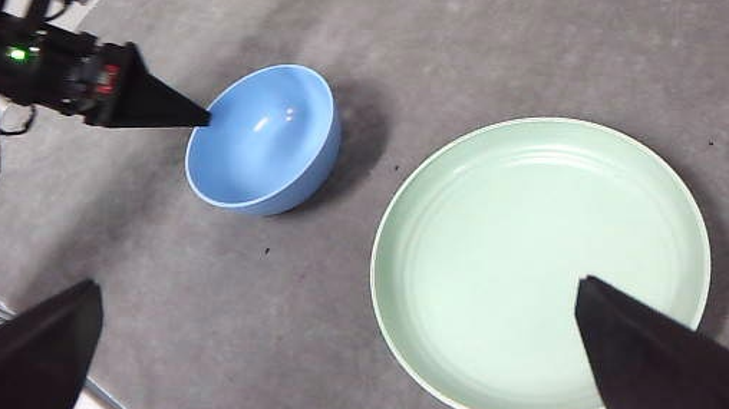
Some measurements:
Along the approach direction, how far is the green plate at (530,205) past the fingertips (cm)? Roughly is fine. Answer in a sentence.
The fingertips would come level with the green plate at (530,205) after a forward move of 28cm.
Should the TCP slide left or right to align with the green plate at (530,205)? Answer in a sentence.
To bring the tool in line with the green plate at (530,205), nudge it right.
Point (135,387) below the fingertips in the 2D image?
Yes.
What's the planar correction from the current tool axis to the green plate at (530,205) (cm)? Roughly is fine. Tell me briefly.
You'd move 13cm to the right and 12cm down.
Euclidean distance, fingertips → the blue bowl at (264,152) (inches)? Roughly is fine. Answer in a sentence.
The gap between the jaw tips and the blue bowl at (264,152) is about 17in.
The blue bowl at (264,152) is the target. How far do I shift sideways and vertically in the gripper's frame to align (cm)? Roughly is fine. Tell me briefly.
You'd move 6cm to the left and 13cm down.
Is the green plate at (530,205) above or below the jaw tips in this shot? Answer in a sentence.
The green plate at (530,205) appears above the jaw tips in the shot.
